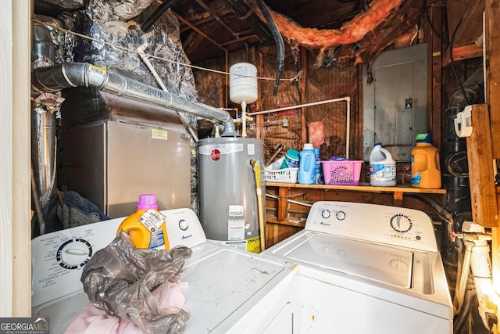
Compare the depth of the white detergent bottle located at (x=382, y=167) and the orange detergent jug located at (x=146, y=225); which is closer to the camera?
the orange detergent jug

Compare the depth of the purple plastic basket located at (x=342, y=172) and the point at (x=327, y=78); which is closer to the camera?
the purple plastic basket located at (x=342, y=172)

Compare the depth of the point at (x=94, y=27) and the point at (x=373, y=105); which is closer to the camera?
the point at (x=94, y=27)

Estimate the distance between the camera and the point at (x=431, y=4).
1.64 metres

